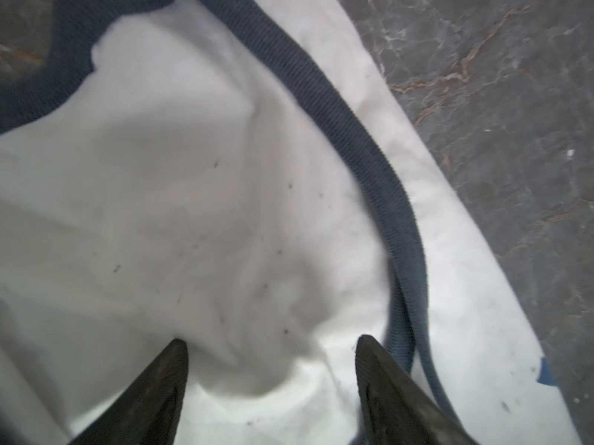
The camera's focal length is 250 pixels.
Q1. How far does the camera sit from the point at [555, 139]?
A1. 15.2 centimeters.

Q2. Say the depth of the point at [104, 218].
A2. 8.6 centimeters.

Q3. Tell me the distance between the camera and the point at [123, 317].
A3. 9.1 centimeters.

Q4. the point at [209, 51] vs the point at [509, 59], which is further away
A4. The point at [509, 59].

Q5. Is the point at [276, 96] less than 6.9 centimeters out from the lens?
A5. No.

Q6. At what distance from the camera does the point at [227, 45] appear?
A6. 9.0 centimeters.

